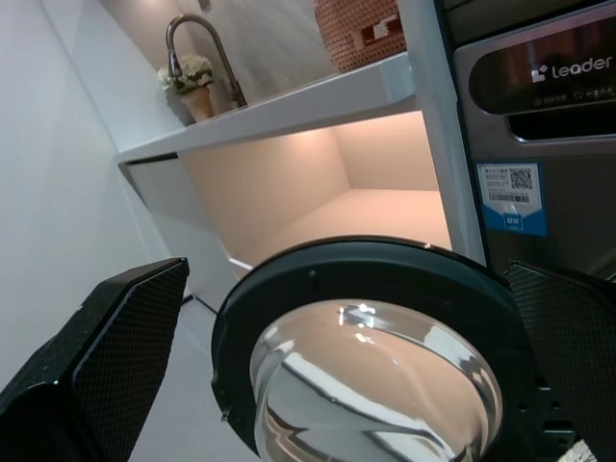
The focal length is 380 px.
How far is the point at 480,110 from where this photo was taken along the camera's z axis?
32.4 centimetres

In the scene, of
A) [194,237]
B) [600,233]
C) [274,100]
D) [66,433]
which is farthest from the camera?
[194,237]

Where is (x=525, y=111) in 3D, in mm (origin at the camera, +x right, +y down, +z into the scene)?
(174, -101, 297)

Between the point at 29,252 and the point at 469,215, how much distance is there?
1466 millimetres

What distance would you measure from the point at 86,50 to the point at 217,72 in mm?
456

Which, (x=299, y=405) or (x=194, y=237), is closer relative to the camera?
(x=299, y=405)

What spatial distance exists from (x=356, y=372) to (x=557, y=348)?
303mm

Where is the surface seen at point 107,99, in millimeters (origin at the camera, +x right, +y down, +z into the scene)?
(-737, -506, 1365)

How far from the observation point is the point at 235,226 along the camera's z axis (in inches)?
38.65

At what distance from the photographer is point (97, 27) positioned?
4.298ft

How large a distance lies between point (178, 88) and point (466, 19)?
1.312m

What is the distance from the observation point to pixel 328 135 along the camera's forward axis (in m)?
1.116

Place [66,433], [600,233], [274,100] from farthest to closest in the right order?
[274,100], [600,233], [66,433]

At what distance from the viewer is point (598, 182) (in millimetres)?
283

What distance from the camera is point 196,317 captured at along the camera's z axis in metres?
1.547

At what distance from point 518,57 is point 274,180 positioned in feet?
2.582

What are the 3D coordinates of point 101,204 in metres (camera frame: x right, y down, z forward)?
(-0.779, -0.122, 1.408)

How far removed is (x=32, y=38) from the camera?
1.211 metres

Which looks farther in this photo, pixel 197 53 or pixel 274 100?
pixel 197 53

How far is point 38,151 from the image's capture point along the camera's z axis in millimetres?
1269

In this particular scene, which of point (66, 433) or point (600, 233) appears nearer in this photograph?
point (66, 433)

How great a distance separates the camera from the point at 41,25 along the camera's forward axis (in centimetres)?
122.0

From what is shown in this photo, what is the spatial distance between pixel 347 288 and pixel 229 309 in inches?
5.48
